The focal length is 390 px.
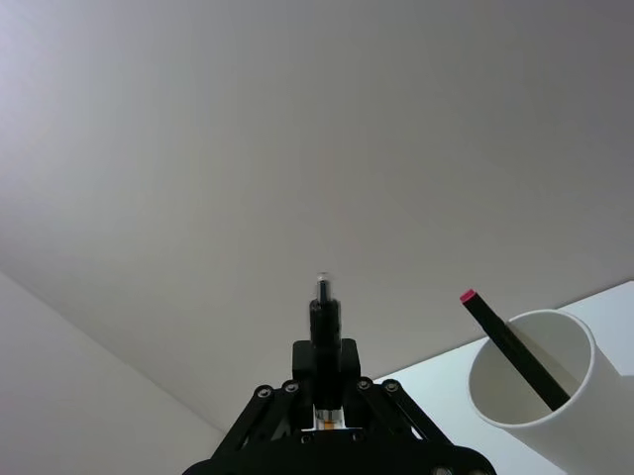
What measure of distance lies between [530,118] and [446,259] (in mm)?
165

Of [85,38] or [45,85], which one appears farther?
[45,85]

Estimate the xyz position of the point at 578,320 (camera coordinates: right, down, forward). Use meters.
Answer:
(0.168, 0.052, 0.246)

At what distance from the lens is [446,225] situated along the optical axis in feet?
1.311

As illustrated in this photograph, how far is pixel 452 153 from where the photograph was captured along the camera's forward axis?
35.7 cm

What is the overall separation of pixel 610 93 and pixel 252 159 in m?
0.326

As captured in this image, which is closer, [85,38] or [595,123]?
[595,123]

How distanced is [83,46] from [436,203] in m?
0.409

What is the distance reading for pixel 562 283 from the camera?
39.2cm

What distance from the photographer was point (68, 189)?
0.560m

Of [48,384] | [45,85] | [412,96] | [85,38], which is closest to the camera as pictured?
[412,96]

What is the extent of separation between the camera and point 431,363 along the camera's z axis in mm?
510

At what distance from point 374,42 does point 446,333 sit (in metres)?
0.345

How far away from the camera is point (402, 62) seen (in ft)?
1.074

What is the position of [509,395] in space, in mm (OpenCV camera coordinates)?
(143, 116, 284)

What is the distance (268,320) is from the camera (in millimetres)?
585

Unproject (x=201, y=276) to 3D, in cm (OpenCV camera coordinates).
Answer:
(-16.7, 5.7, 57.6)

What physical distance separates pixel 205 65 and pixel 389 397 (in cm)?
36.2

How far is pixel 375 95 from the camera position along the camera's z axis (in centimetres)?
35.0

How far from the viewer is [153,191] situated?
0.508 m

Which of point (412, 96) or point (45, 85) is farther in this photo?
point (45, 85)

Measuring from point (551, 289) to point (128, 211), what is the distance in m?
0.534

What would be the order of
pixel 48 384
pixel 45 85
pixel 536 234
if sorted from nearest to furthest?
pixel 536 234 → pixel 45 85 → pixel 48 384
